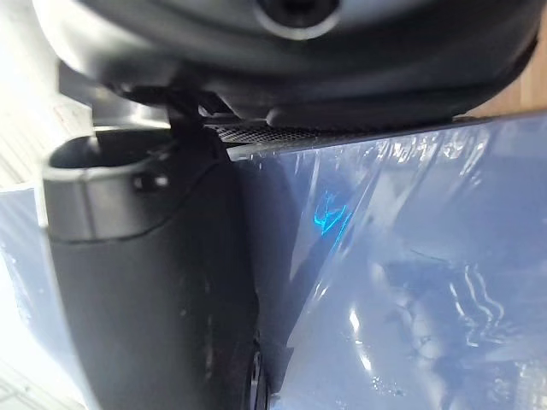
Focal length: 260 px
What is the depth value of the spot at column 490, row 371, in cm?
6.7
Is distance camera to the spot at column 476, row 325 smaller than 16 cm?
yep
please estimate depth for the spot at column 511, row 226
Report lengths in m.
0.066
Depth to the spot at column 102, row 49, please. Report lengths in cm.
4.6
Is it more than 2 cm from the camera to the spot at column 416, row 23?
yep
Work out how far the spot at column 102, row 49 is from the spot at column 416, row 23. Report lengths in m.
0.059
